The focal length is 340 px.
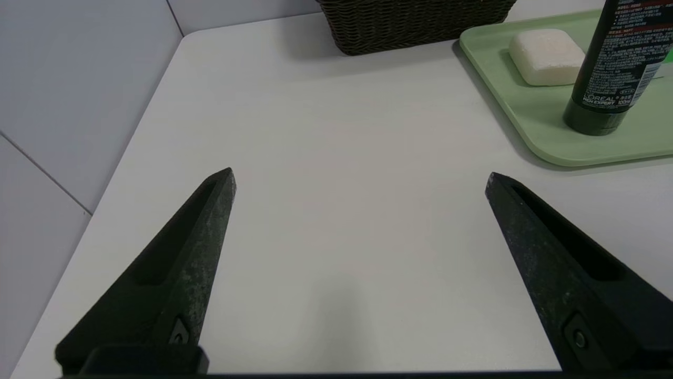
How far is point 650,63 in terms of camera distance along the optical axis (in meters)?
0.272

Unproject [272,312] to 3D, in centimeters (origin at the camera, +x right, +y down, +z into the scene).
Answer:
(-4.6, 8.7, 24.5)

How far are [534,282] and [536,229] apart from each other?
16 millimetres

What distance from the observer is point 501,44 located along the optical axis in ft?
1.453

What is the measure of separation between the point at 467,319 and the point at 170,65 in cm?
54.2

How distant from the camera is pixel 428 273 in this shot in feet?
0.818

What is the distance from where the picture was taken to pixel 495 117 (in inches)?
13.98

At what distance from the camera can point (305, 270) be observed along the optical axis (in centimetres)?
26.4

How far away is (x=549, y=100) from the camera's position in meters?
0.358

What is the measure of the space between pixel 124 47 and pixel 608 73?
522 millimetres

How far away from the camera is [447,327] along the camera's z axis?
223 mm

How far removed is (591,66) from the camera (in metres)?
0.282

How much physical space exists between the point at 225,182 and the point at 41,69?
0.309 meters

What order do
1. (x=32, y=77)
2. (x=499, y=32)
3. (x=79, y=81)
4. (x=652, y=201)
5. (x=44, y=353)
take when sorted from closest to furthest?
(x=44, y=353) → (x=652, y=201) → (x=32, y=77) → (x=79, y=81) → (x=499, y=32)

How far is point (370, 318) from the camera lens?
23.3 centimetres

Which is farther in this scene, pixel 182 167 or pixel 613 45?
pixel 182 167

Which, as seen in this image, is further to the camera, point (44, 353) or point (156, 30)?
point (156, 30)

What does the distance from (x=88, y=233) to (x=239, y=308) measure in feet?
0.596

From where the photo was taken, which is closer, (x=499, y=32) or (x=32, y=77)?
(x=32, y=77)

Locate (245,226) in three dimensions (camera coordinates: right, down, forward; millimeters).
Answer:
(-79, 30, 300)

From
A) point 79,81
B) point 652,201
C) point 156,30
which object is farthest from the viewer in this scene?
point 156,30

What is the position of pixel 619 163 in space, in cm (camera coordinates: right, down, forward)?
(24.9, -2.5, 29.4)
